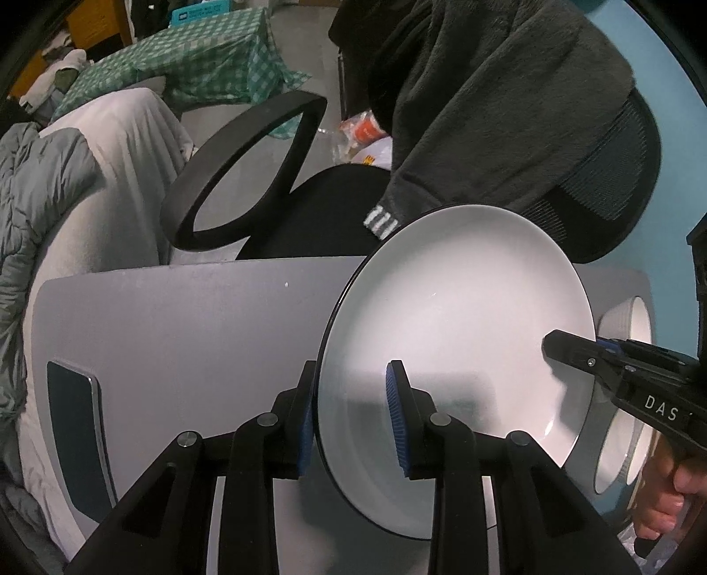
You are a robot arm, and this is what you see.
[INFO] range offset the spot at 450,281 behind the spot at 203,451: 2.7 in.
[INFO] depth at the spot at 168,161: 25.9 in.
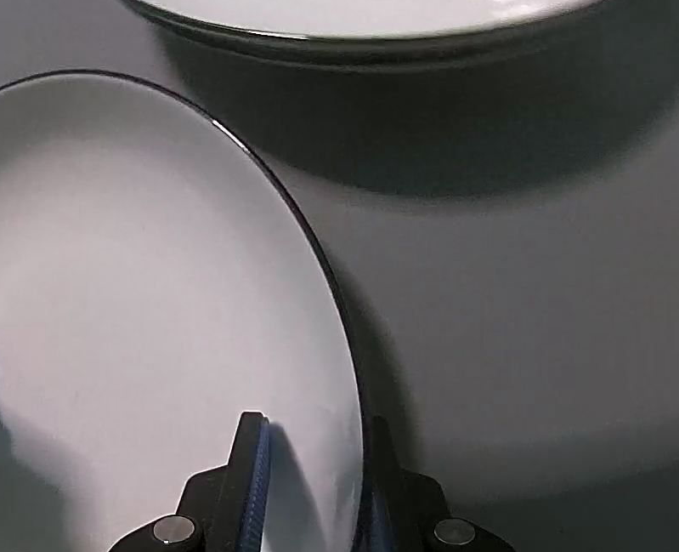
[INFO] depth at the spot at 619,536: 4.6 in.
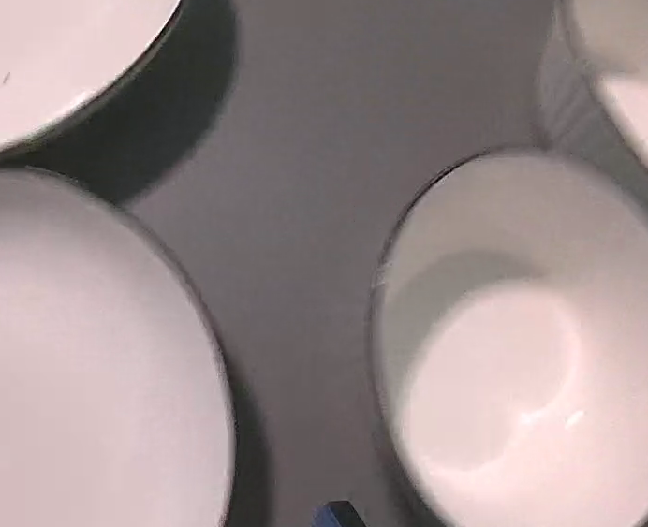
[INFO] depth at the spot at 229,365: 7.5 in.
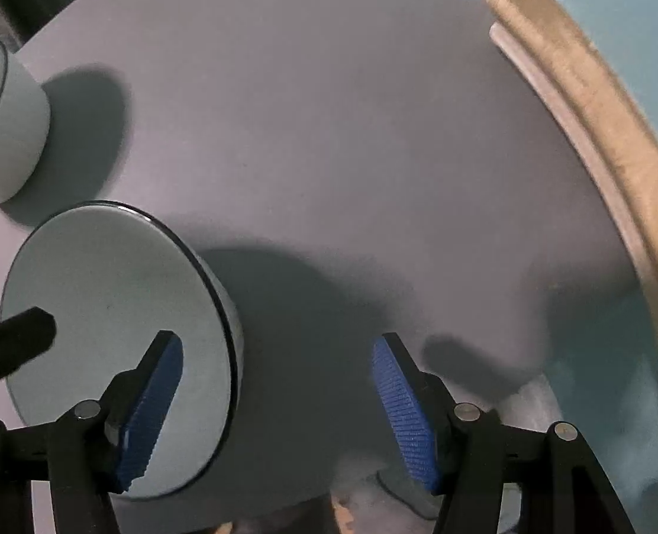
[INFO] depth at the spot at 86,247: 4.5 in.
